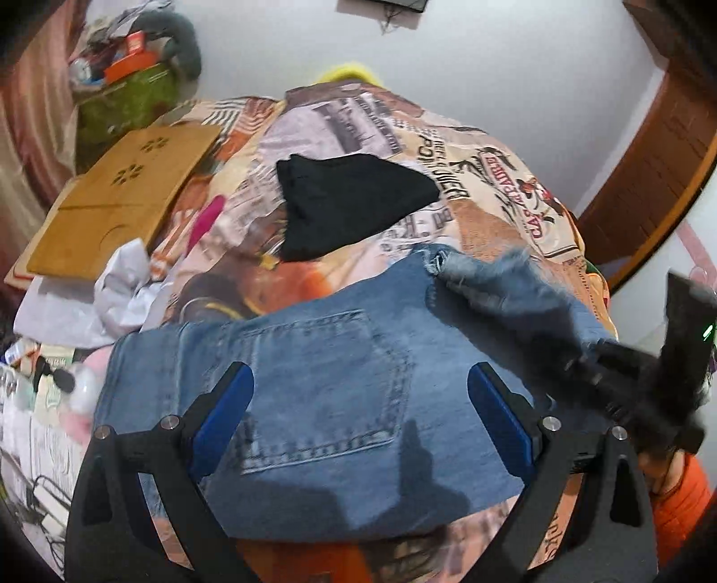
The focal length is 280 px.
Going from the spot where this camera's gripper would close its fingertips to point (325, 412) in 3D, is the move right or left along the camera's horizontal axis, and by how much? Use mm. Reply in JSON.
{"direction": "left", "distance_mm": 24}

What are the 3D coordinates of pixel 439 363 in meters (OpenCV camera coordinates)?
(0.061, 0.057, 0.200)

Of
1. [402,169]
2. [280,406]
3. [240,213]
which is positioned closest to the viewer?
[280,406]

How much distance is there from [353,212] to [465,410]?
1.054 ft

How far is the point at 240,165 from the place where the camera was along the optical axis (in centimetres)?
44.4

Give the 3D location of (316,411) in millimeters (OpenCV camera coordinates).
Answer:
(-30, 82, 170)

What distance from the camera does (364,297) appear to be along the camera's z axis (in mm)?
234

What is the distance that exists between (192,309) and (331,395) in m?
0.174

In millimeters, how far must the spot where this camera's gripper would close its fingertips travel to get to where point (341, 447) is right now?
71

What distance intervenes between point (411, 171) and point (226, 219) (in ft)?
1.030

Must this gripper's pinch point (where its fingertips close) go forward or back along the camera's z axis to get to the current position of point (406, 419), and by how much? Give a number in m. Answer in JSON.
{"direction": "forward", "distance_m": 0.035}

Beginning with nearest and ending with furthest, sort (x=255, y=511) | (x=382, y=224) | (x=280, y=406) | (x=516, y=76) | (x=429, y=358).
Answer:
(x=255, y=511) → (x=280, y=406) → (x=429, y=358) → (x=382, y=224) → (x=516, y=76)

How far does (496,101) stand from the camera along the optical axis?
123.3 cm

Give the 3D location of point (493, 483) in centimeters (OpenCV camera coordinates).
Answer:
(8.6, 12.6, 13.1)

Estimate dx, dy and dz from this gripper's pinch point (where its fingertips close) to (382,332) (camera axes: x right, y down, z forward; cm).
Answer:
(1.8, -0.1, 8.3)

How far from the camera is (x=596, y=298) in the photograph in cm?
44.7

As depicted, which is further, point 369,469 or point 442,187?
point 442,187

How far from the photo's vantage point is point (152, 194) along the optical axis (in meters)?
0.382

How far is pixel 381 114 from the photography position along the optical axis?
0.588 m

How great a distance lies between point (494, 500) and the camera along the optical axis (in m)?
0.123

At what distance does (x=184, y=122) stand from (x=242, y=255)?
0.676 m

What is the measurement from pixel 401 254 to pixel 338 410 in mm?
219

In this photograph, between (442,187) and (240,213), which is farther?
(442,187)

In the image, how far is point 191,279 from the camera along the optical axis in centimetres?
25.9

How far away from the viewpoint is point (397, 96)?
683 millimetres

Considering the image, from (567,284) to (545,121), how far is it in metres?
1.606
